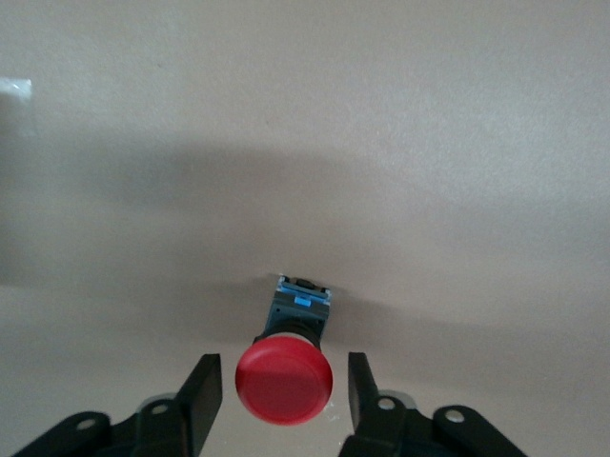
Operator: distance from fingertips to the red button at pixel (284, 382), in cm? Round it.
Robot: 2
